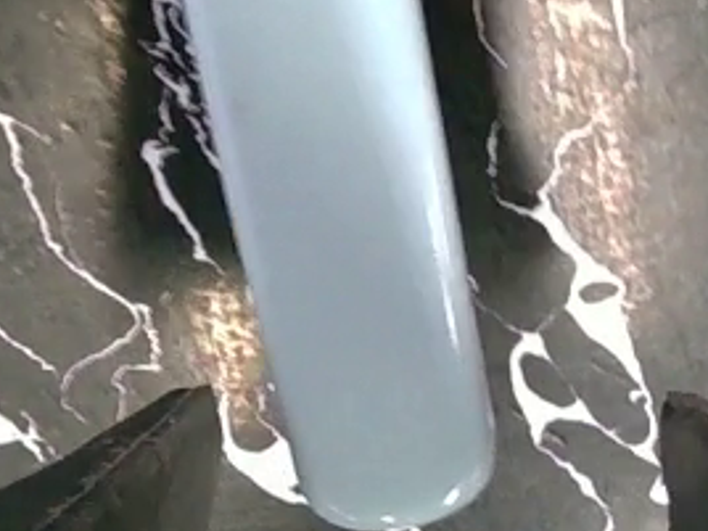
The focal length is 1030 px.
The estimated depth of the spot at pixel (231, 344) from the camera is 7.3 inches.
Weighing the spot at pixel (389, 136) against the spot at pixel (661, 297) for camera distance, the nearer is the spot at pixel (389, 136).
Between the spot at pixel (426, 19) and the spot at pixel (249, 77), the one closer to the camera is the spot at pixel (249, 77).
From the viewpoint of this photo, the spot at pixel (120, 141) is 6.7 inches away.
From the lens, the spot at pixel (706, 339) is about 7.4 inches away.
The real-world distance between the spot at pixel (231, 344) and the spot at pixel (249, 77) is approximately 2.8 inches.
